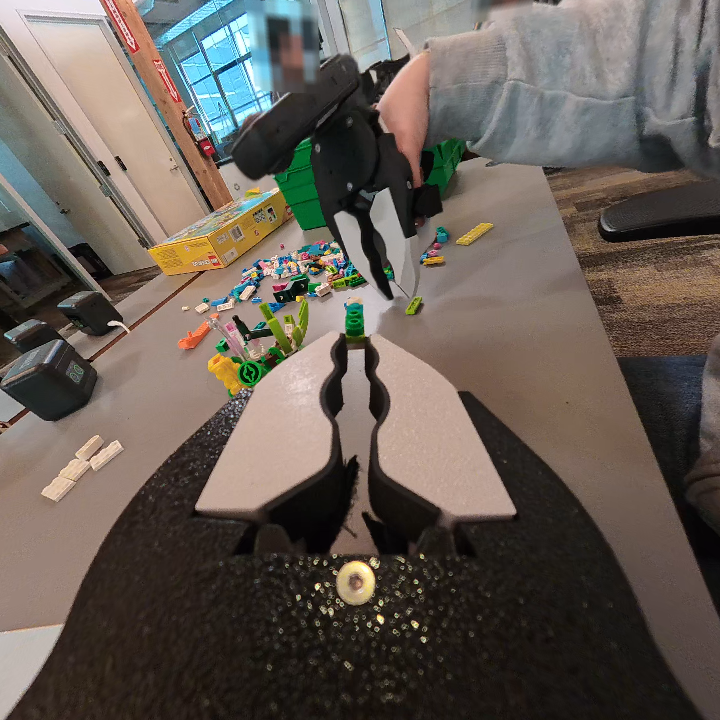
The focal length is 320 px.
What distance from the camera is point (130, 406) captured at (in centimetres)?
31.7

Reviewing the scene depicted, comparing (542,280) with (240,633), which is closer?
(240,633)

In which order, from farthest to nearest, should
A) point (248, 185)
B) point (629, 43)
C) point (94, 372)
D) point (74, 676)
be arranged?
point (248, 185), point (94, 372), point (629, 43), point (74, 676)

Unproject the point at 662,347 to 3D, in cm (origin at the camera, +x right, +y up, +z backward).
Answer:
(95.3, 3.9, -104.3)

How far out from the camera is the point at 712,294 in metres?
1.138

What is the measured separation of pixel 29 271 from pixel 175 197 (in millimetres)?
1945

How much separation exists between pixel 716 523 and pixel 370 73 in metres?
4.083

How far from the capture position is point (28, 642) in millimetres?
164

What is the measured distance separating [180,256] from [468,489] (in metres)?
0.704

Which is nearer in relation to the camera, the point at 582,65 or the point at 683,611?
the point at 683,611

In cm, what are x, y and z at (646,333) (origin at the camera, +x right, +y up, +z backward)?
(95.1, 8.8, -109.9)

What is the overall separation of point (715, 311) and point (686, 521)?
1.293m

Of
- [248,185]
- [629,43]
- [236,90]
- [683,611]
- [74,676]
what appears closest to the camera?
[74,676]

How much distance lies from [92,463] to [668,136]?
0.513m

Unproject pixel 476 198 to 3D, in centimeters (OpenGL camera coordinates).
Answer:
(16.9, 23.9, -47.9)

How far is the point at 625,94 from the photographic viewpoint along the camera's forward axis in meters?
0.234

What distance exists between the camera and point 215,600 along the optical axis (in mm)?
47

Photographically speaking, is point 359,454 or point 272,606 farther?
point 359,454

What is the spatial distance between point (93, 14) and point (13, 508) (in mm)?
5723

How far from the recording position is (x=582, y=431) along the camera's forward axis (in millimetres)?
169

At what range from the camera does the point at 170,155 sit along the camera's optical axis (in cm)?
432.8

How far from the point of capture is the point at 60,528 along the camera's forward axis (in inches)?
8.64

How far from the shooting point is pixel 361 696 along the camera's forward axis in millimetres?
39
